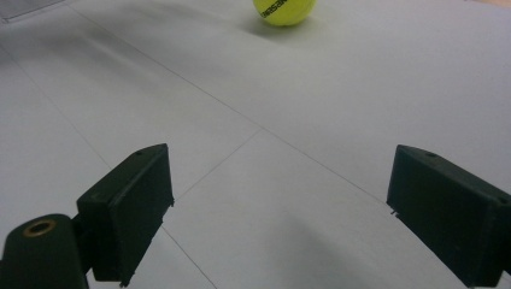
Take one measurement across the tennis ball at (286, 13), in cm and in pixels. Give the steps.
Actual span ≈ 4.9 cm
Edges: (259, 13), (309, 13)
Span in the image = 309 - 259 = 50 px
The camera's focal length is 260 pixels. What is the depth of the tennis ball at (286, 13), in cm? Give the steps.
Depth = focal length * actual span / span in the image = 260 * 4.9 / 50 = 25.5 cm
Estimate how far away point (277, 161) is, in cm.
17.0
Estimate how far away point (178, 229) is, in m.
0.145
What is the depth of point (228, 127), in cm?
19.2
